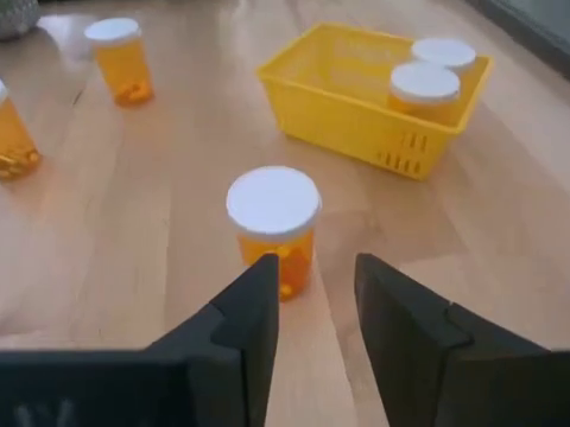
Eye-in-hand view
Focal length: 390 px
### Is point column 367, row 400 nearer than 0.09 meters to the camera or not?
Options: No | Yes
No

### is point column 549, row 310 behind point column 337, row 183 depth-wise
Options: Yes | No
No

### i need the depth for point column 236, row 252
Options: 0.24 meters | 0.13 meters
0.24 meters

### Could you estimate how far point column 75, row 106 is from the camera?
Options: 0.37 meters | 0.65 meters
0.37 meters

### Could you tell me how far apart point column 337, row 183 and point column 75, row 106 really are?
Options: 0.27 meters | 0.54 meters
0.27 meters

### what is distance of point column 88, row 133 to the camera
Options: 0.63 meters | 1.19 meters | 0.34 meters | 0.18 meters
0.34 meters

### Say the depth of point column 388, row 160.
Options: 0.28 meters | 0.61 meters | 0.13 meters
0.28 meters

